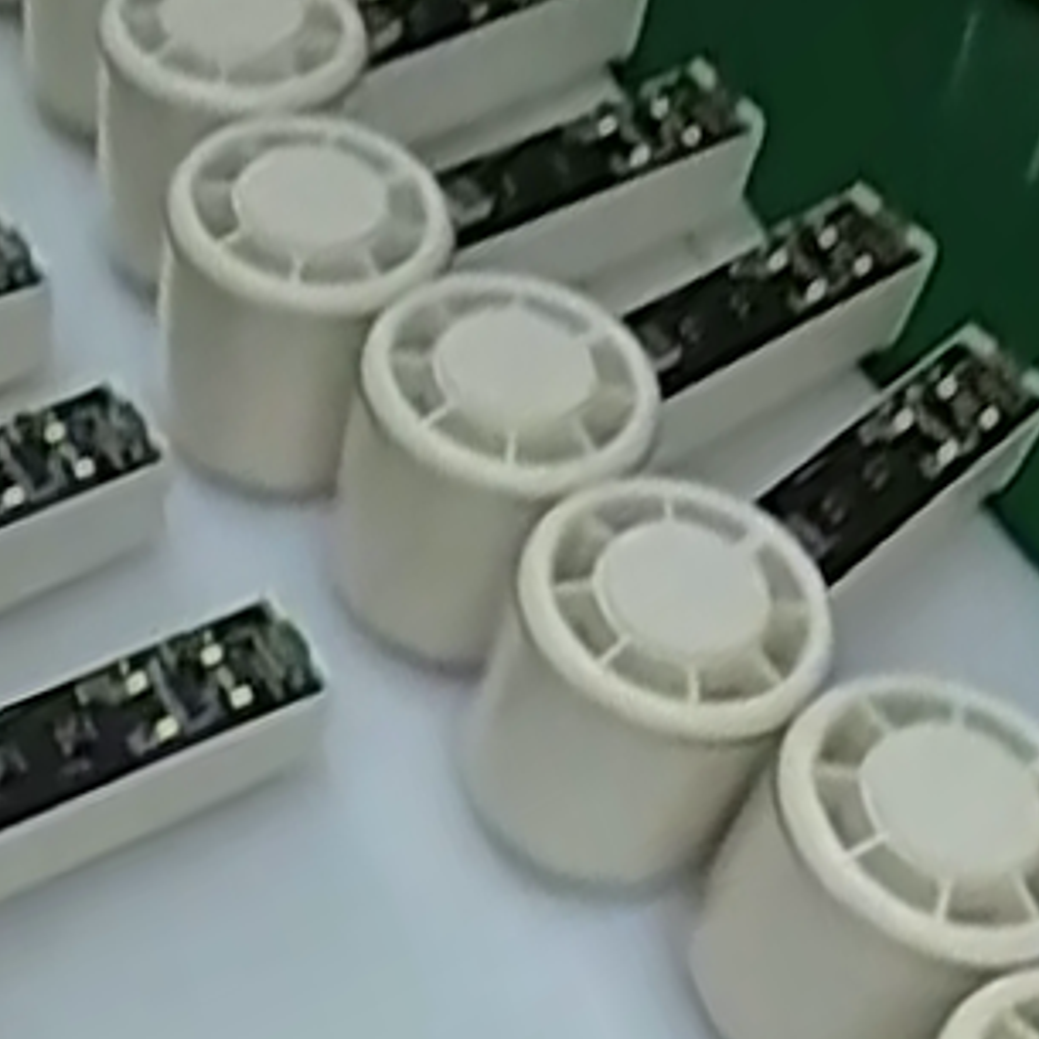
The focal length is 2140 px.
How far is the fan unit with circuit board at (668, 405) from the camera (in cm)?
44.0
